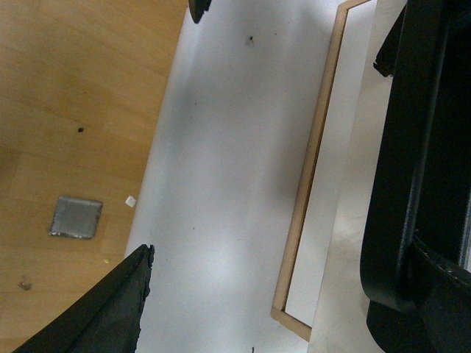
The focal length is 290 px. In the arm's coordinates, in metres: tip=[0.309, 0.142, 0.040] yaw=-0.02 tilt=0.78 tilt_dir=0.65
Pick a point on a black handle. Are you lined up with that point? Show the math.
Black handle: pixel (412, 147)
Where the gripper would land if it went straight down: (122, 196)
Error right in the picture ≈ 0.032 m
Error up in the picture ≈ 0.034 m
Picture right, in the arm's axes = (cos(yaw), sin(yaw)) = (cos(-0.02), sin(-0.02)) = (1.000, -0.020)
Picture up, in the arm's axes = (-sin(yaw), cos(yaw)) = (0.020, 1.000)
Move = error right · picture right + error up · picture up = 0.032 · (1.000, -0.020) + 0.034 · (0.020, 1.000) = (0.033, 0.033) m
Goal = tip + move = (0.309, 0.142) + (0.033, 0.033) = (0.342, 0.175) m
Distance to move = √(0.033² + 0.033²) = 0.047 m
Lined up (within 0.02 m)? 0.047 ≥ 0.02, so no
